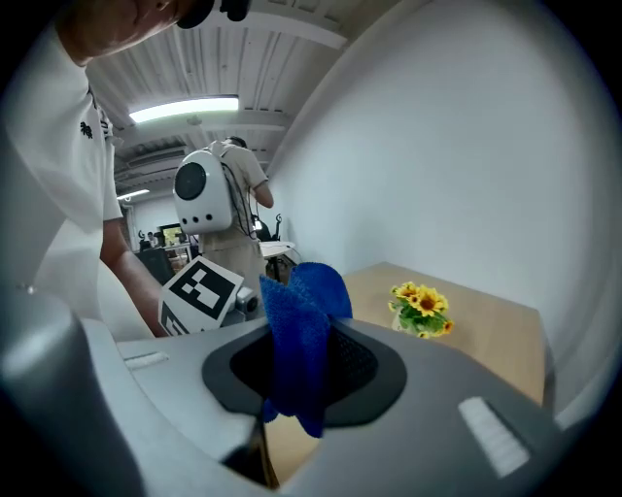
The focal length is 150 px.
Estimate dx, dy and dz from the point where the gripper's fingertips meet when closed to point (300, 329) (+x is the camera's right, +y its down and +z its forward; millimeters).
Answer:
(1, -6, -30)

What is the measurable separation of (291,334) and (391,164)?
1159 millimetres

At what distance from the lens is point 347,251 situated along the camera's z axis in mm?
1507

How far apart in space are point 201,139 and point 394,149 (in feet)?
11.785

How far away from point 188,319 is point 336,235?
1596 millimetres

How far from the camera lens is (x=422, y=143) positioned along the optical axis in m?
0.634

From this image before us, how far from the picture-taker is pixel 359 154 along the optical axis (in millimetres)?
1105

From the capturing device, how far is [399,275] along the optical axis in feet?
2.692

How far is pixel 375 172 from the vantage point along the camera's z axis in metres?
1.005

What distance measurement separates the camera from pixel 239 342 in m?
0.060

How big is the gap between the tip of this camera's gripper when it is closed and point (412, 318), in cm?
39.2

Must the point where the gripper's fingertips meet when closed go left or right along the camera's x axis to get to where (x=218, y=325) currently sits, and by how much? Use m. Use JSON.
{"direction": "left", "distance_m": 0.072}

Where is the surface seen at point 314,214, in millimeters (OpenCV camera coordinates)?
(48, -442, 1977)

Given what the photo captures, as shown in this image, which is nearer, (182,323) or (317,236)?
(182,323)

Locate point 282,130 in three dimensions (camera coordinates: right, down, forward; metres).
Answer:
(-0.523, -2.130, 2.266)

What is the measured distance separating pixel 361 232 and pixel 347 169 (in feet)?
2.004

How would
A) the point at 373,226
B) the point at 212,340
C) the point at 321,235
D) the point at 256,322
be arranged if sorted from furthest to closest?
1. the point at 321,235
2. the point at 373,226
3. the point at 256,322
4. the point at 212,340

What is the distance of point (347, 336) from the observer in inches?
2.84

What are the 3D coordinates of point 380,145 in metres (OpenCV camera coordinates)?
(0.512, -0.746, 0.897)

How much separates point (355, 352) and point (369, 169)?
4.164ft

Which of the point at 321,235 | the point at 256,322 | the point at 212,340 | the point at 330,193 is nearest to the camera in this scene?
the point at 212,340

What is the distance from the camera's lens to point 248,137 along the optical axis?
8.746 ft

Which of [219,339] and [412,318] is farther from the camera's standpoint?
[412,318]

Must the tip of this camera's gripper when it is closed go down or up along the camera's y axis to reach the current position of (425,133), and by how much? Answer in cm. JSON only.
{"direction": "up", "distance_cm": 70.8}

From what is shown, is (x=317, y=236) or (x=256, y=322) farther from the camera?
(x=317, y=236)

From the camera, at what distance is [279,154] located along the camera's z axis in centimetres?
276.6

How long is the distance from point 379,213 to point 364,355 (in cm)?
116.2
